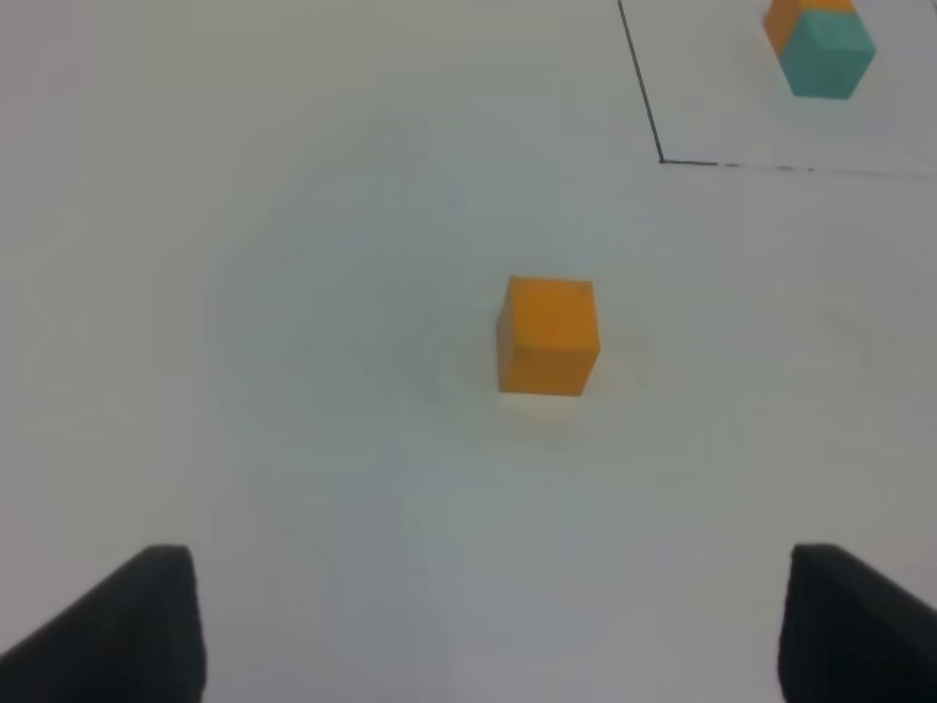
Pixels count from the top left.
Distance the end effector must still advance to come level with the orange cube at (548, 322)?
That'd be 10.5 in.

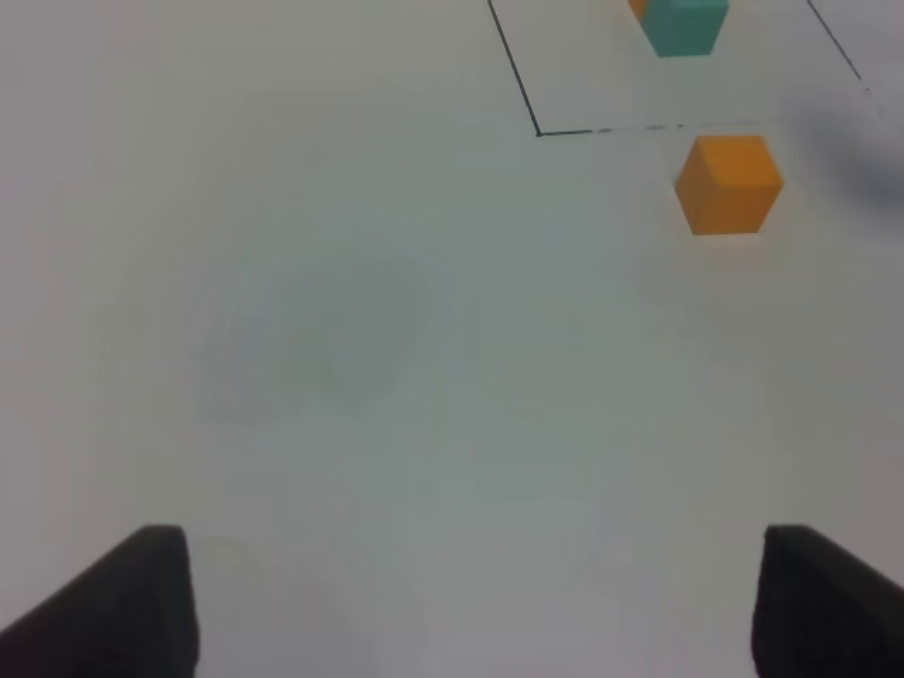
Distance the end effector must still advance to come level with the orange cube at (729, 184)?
That'd be 14.1 in.

